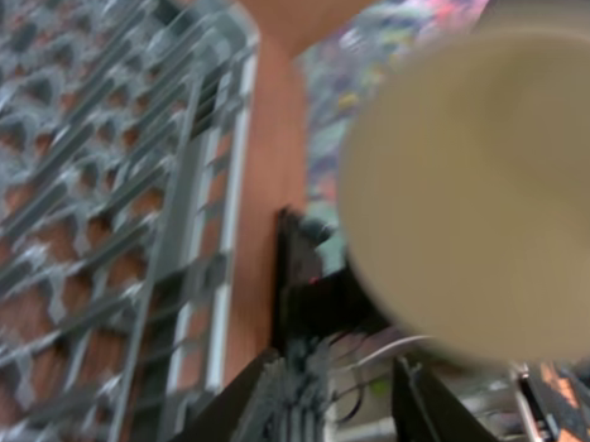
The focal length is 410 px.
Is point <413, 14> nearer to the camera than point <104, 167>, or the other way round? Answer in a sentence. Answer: The closer one is point <104, 167>.
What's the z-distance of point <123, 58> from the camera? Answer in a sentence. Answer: It's roughly 42.6 cm from the lens.
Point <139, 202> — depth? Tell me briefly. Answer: Depth: 38.8 cm.
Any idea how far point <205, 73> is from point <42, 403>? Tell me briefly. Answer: Somewhere around 38.3 cm.
